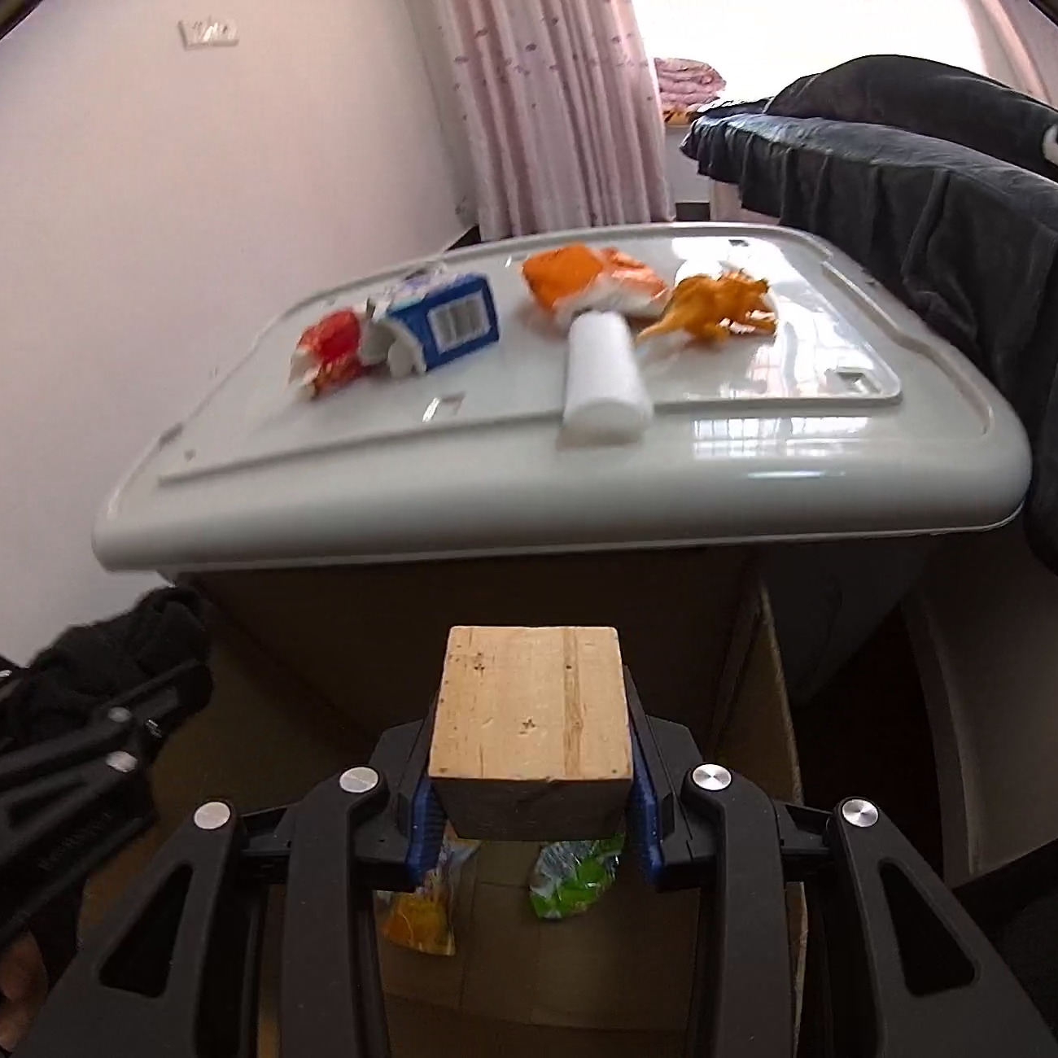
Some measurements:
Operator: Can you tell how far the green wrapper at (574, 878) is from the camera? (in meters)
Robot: It's 0.35 m away.
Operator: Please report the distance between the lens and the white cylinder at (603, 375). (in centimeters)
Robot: Roughly 21 cm.
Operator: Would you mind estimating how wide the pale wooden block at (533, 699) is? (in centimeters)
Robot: I'd say 3 cm.
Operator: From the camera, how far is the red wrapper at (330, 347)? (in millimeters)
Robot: Approximately 310 mm.
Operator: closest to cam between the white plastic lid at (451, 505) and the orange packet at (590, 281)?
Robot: Going with the white plastic lid.
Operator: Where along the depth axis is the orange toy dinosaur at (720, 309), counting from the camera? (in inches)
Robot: 10 in, roughly.
